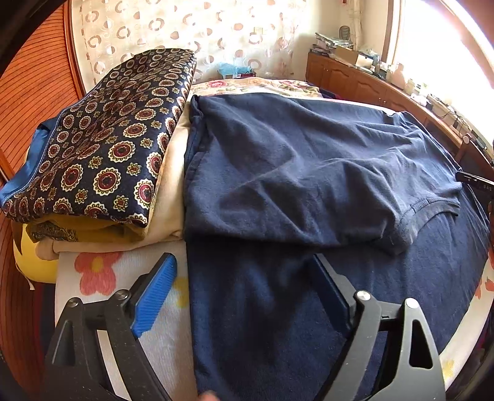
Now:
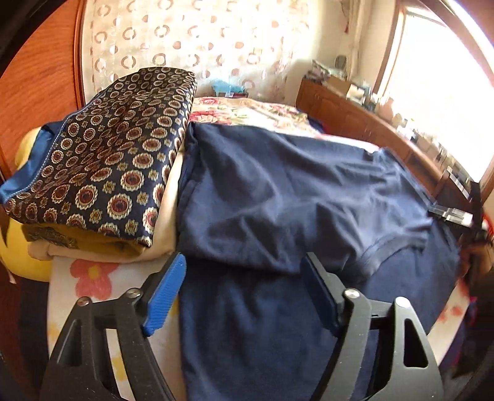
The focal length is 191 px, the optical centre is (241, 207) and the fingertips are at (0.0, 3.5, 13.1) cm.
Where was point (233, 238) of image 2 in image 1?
[249, 208]
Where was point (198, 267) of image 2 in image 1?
[208, 246]
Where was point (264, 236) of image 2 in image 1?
[285, 202]
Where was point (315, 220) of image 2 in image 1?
[344, 180]
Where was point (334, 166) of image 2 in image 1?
[355, 127]
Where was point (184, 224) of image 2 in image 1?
[190, 198]
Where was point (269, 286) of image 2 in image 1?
[294, 263]
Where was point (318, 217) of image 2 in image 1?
[347, 177]
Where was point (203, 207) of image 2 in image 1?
[212, 177]
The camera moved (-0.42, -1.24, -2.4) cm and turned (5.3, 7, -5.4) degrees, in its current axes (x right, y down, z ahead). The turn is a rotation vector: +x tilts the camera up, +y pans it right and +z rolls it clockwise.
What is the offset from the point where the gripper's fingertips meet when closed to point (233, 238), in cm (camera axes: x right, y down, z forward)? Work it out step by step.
In image 1: (249, 208)
Lens distortion: small
Without the rotation = (249, 208) rotated by (-5.3, -7, 5.4) degrees = (225, 225)
Shift in y = 225 - 238 = -13 px
Pixels from centre = 225 - 207 = 18 px
Depth = (focal length * move down - pixels from centre * move ahead) / shift = (191 * (-1.24) - 18 * (-2.4)) / (-13) = (-236.84 - (-43.2)) / (-13) = -193.64 / (-13) = 14.9 cm
Right of the camera = (x - centre x) * depth / focal length = (233 - 241) * 14.9 / 191 = -0.6 cm
Down from the camera = (y - centre y) * depth / focal length = (238 - 207) * 14.9 / 191 = 2.4 cm
Offset = (right, down, depth) - fingertips = (-0.6, 2.4, 14.9) - (0.0, 3.5, 13.1) = (-0.6, -1.1, 1.8) cm
Is that point where the fingertips would close? no
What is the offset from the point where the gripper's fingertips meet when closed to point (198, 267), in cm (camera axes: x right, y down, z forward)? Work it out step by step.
In image 1: (208, 246)
Lens distortion: too large to triangulate
Estimated depth: about 13.8 cm
Right of the camera: about -3.3 cm
Down from the camera: about 4.6 cm
Offset = (right, down, depth) - fingertips = (-3.3, 4.6, 13.8) - (0.0, 3.5, 13.1) = (-3.3, 1.1, 0.7) cm
Is that point where the fingertips would close? maybe
